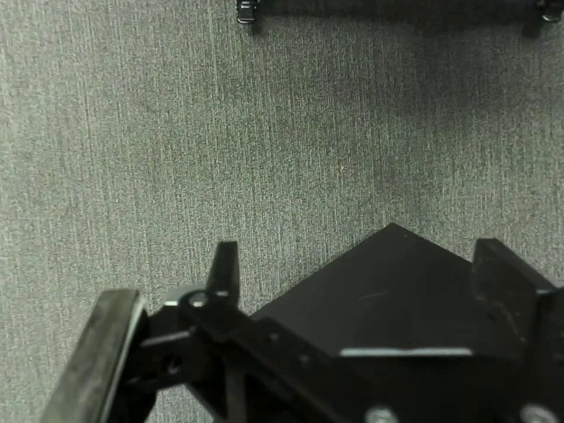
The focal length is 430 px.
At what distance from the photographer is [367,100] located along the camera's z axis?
83.3cm

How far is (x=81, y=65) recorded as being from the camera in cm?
85.5

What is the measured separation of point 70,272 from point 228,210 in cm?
35.7

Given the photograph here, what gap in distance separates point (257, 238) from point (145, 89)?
369 millimetres

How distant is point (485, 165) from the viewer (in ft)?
2.726

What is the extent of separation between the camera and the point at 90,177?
2.865ft

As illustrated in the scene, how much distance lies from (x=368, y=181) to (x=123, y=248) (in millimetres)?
513

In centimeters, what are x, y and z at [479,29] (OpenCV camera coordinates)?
(37.1, -34.3, 81.2)

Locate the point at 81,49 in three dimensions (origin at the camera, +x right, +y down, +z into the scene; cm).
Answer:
(-39.4, -31.9, 85.2)

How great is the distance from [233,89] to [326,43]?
0.199 meters

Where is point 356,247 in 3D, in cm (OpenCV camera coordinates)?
(13.4, 6.5, 77.0)

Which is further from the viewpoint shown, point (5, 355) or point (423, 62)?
point (5, 355)

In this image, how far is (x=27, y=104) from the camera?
867mm

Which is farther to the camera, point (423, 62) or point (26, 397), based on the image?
point (26, 397)

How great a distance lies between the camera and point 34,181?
0.880 m

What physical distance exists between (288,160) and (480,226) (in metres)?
0.396

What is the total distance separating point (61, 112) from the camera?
86.5cm

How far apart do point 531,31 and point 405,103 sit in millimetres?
263

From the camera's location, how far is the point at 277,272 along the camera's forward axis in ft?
2.852

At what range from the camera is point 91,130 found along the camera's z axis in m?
0.865
